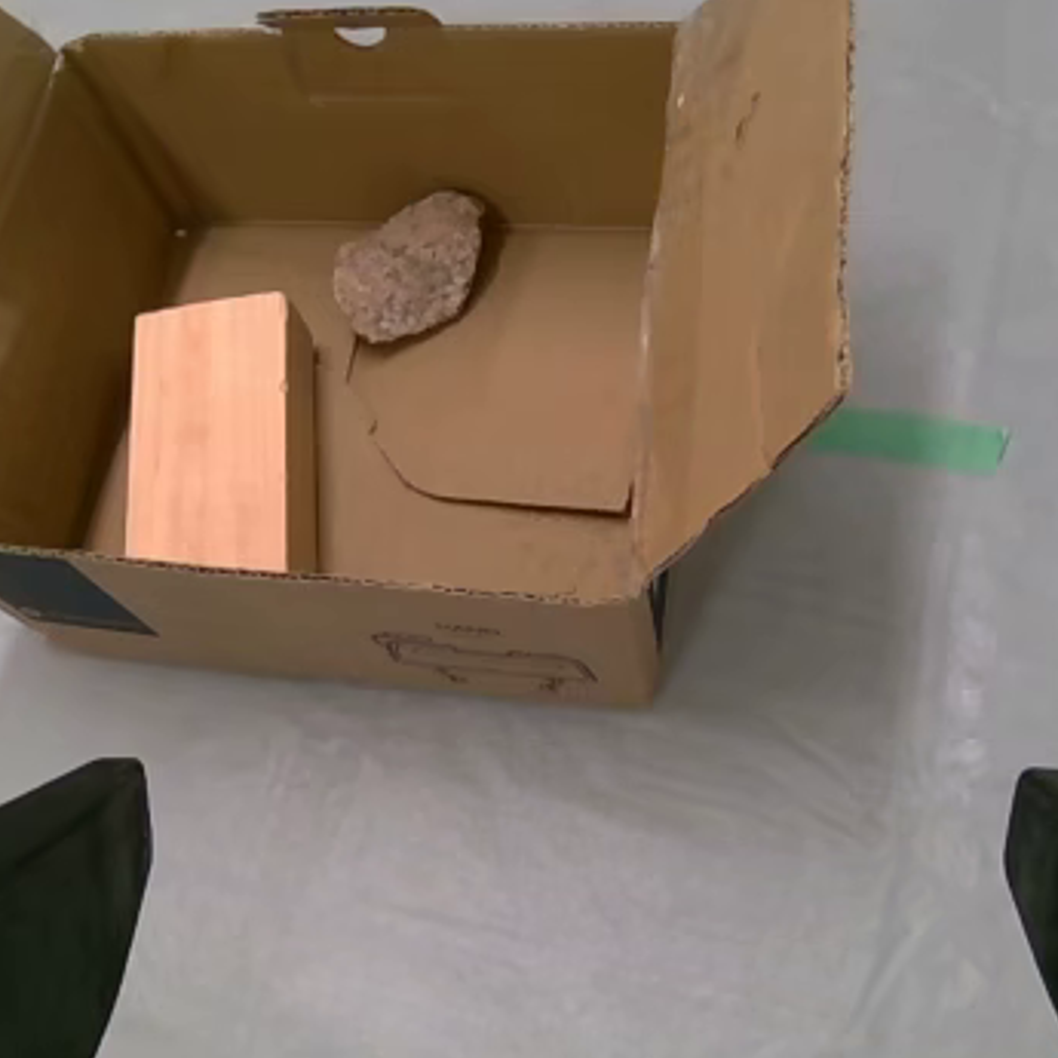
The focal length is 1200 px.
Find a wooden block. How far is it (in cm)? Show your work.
Pixel: (222, 375)
Endpoints: (131, 437), (315, 432)
Size in the image = sqrt((315 - 131)**2 + (437 - 432)**2) = 184 px
Actual size ~ 6.4 cm
Distance = focal length * actual size / size in the image = 1200 * 6.4 / 184 = 41.7 cm
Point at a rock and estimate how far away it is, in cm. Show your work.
Pixel: (406, 277)
Endpoints: (340, 308), (480, 238)
Size in the image = sqrt((480 - 340)**2 + (308 - 238)**2) = 157 px
Actual size ~ 5.9 cm
Distance = focal length * actual size / size in the image = 1200 * 5.9 / 157 = 45.1 cm
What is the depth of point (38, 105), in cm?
41.4
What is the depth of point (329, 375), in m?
0.46
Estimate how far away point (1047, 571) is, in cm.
38.3
